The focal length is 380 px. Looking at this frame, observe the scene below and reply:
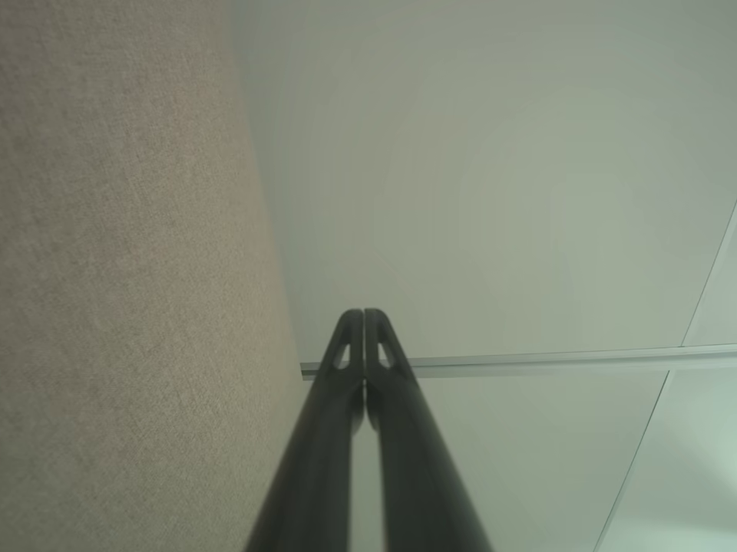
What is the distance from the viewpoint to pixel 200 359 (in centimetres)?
25.8

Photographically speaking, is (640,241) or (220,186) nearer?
(220,186)

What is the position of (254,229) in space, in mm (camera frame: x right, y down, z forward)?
(-118, -48, 392)

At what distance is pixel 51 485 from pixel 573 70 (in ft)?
2.349

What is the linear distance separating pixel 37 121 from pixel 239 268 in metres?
0.199

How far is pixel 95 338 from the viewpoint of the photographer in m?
0.172

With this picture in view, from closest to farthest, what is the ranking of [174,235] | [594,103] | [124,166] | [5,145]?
[5,145], [124,166], [174,235], [594,103]

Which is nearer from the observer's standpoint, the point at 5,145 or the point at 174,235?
the point at 5,145

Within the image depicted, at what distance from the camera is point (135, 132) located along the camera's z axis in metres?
0.209

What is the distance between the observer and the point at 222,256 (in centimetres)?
30.2

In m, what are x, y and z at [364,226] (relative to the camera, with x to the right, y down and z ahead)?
(-0.008, -0.089, 0.689)

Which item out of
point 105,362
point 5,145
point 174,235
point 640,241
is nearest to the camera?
point 5,145

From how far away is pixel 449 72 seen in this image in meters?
0.574

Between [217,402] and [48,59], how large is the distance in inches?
8.76

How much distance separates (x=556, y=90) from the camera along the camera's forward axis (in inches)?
22.44

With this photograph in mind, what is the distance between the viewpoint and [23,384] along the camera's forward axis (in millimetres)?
138

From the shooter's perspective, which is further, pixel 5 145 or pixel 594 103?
pixel 594 103

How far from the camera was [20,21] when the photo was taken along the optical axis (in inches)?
5.62

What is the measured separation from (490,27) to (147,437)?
64.0 centimetres

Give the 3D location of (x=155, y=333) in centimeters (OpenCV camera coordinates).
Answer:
(-12.3, 3.3, 21.3)

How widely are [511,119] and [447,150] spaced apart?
10.8 centimetres

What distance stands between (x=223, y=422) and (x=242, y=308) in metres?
0.098

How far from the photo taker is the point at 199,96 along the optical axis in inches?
11.52
